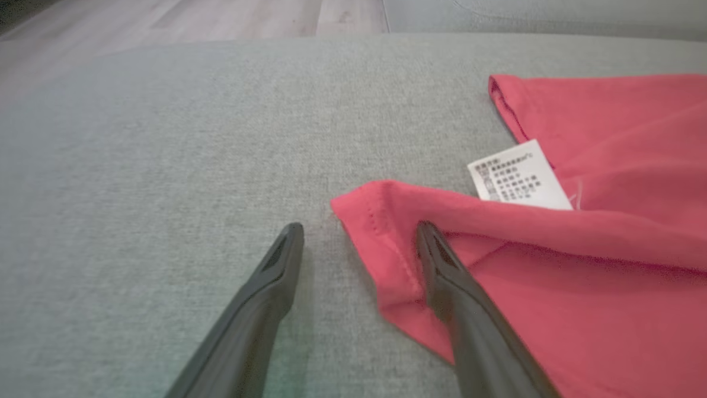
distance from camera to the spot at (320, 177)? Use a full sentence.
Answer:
Along the camera's viewing axis, the spot at (320, 177) is 130 millimeters out.
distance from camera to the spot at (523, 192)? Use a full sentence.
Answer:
Along the camera's viewing axis, the spot at (523, 192) is 99 millimeters out.
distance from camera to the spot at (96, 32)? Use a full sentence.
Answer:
Along the camera's viewing axis, the spot at (96, 32) is 1214 millimeters out.
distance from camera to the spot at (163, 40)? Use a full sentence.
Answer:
Along the camera's viewing axis, the spot at (163, 40) is 1127 millimeters out.
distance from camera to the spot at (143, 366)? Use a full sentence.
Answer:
Along the camera's viewing axis, the spot at (143, 366) is 85 millimeters out.
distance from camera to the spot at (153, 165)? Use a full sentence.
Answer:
Along the camera's viewing axis, the spot at (153, 165) is 142 millimeters out.
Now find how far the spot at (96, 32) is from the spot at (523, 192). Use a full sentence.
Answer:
Measured in 3D, the distance from the spot at (523, 192) to the spot at (96, 32) is 1751 millimeters.
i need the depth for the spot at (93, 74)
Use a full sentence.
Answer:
The depth of the spot at (93, 74) is 222 millimeters.
